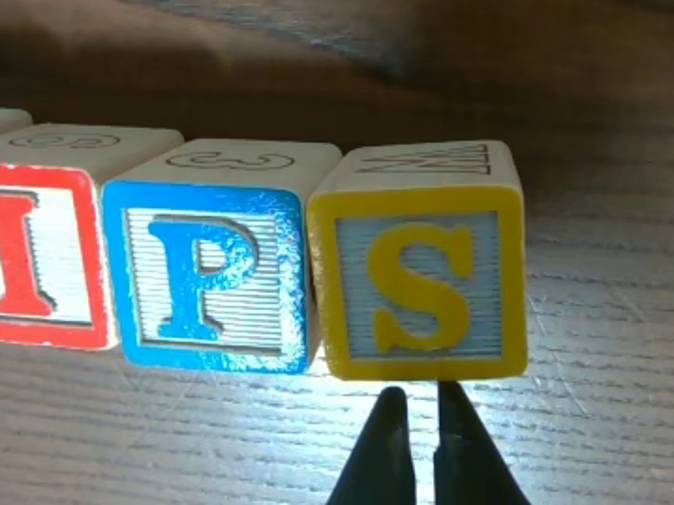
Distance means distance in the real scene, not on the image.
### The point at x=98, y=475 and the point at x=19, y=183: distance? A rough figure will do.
about 3 in

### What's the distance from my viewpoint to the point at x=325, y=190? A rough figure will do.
about 3 in

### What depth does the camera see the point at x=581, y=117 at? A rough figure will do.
about 4 in

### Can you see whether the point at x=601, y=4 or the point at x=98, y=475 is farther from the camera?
the point at x=98, y=475

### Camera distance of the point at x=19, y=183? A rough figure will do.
about 4 in

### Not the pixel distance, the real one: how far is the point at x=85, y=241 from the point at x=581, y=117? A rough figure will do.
about 3 in

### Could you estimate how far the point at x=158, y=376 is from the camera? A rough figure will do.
about 5 in

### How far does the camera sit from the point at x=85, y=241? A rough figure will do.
about 4 in

